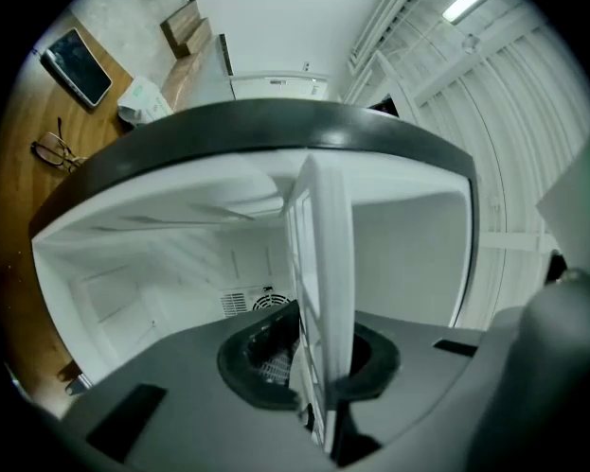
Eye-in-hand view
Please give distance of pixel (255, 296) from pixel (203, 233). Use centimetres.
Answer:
about 15.2 centimetres
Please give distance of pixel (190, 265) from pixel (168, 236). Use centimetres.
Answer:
about 7.4 centimetres
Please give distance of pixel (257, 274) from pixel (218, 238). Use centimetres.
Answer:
about 9.6 centimetres
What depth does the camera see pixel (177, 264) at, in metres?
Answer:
about 0.241 metres
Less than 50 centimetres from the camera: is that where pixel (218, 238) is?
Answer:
yes
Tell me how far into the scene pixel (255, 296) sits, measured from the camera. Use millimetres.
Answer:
about 263 millimetres
